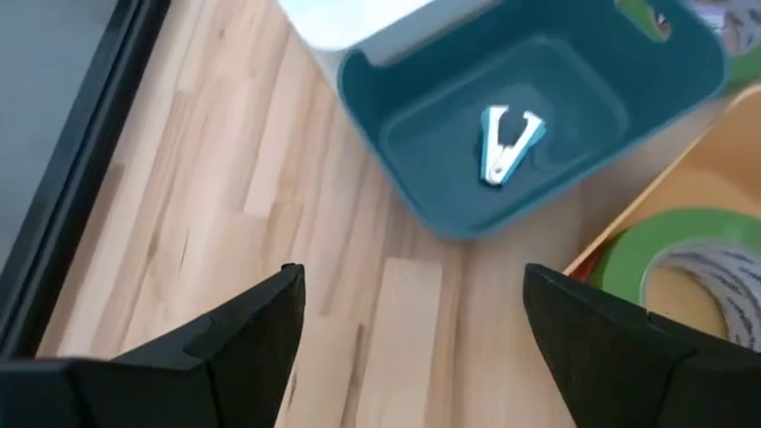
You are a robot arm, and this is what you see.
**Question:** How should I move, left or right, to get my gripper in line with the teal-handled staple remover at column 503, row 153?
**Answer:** right

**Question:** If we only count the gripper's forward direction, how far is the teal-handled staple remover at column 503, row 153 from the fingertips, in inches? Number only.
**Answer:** 7.2

